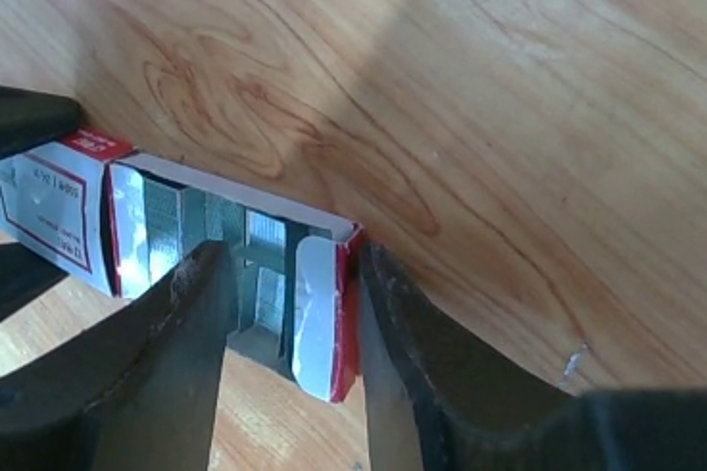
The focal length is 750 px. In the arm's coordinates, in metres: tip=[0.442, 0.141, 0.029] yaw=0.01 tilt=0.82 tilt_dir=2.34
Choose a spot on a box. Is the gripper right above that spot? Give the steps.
Box: pixel (102, 206)
Spot straight below the gripper: (299, 257)
Error right in the image ≈ -0.060 m
Error up in the image ≈ -0.002 m
Image right, in the arm's axes = (cos(yaw), sin(yaw)) = (cos(0.01), sin(0.01)) = (1.000, 0.010)
Image up, in the arm's axes = (-sin(yaw), cos(yaw)) = (-0.010, 1.000)
Move = error right × image right + error up × image up = -0.060 × (1.000, 0.010) + (-0.002) × (-0.010, 1.000) = (-0.060, -0.003) m
Target = tip + move = (0.442, 0.141) + (-0.060, -0.003) = (0.382, 0.138) m
Distance to move = √((-0.060)² + (-0.003)²) = 0.060 m
Lined up (within 0.02 m)? 0.060 ≥ 0.02, so no
